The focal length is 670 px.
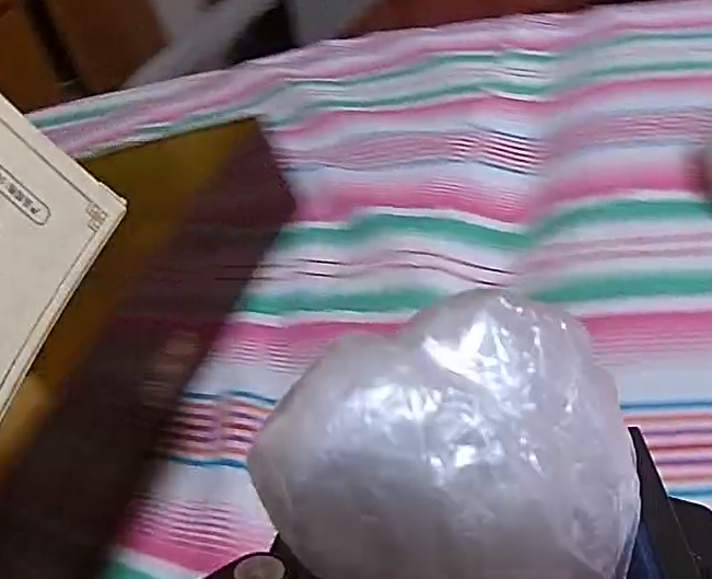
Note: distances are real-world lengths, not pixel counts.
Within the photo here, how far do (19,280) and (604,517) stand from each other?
11.6 cm

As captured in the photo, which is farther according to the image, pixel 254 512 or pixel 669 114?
pixel 669 114

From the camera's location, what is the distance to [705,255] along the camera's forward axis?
0.710ft

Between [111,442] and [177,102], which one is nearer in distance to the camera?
[111,442]

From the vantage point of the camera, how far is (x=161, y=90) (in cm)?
64.8

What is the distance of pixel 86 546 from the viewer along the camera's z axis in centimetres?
20.7

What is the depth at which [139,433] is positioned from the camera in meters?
0.235

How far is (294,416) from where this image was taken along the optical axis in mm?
78

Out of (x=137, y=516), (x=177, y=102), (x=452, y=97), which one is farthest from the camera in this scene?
(x=177, y=102)

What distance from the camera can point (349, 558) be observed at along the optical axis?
7.6 cm

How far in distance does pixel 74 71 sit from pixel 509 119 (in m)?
1.157

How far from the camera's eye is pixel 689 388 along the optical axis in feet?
0.591

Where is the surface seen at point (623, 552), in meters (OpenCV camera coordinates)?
(0.035, 0.036, 0.081)

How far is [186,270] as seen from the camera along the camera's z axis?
0.263 m

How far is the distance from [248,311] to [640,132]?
0.197m

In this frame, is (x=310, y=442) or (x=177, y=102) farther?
(x=177, y=102)

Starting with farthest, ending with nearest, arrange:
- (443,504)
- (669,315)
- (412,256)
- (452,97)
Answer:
(452,97) → (412,256) → (669,315) → (443,504)

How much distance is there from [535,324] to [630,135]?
242 mm

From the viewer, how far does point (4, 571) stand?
0.577 ft

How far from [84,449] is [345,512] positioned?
6.60 inches

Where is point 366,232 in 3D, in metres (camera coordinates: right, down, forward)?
(0.005, -0.025, 0.301)

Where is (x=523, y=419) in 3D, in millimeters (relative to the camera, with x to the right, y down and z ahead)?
(20, 16, 78)

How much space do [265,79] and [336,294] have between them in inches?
12.11
